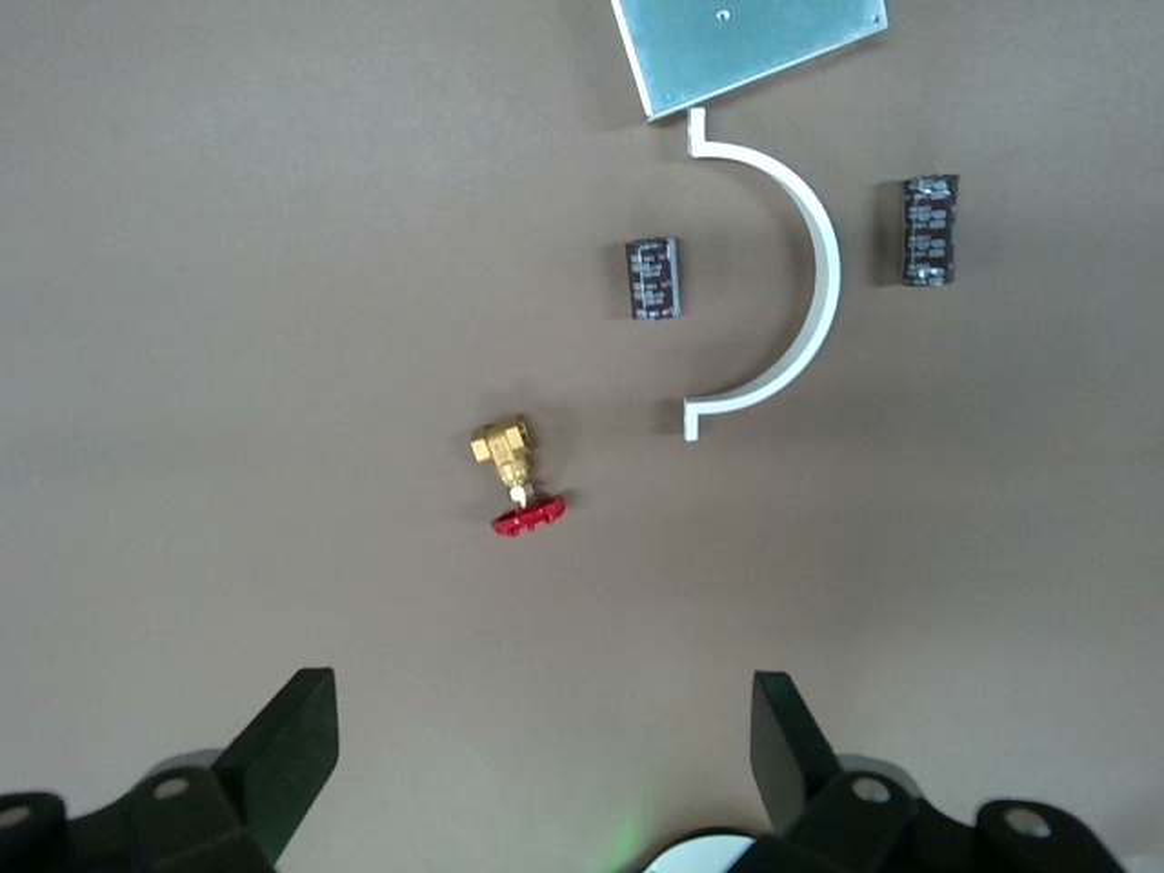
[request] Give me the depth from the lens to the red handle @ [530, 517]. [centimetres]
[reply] About 46.5 centimeters.
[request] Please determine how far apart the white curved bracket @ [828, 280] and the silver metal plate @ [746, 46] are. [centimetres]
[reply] About 13.7 centimeters.
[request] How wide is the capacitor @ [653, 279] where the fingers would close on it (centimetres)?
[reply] About 3.0 centimeters.
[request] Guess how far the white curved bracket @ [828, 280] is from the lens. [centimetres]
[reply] About 42.0 centimeters.
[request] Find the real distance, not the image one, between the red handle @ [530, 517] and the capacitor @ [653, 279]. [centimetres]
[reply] About 17.2 centimeters.
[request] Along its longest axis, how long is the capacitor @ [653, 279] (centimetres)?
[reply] About 4.7 centimeters.
